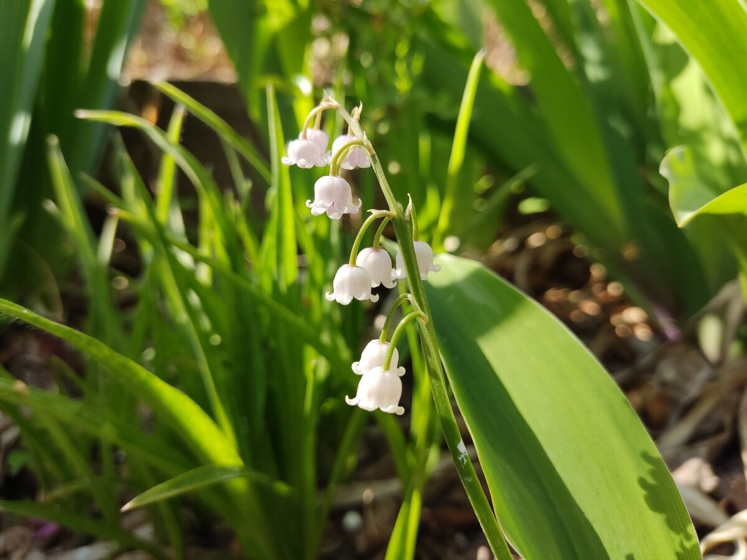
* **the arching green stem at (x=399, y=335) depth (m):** 0.11
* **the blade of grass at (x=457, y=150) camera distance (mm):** 180
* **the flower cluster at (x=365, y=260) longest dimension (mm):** 49
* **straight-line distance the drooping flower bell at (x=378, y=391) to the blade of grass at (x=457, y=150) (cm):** 9
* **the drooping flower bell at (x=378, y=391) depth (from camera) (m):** 0.11
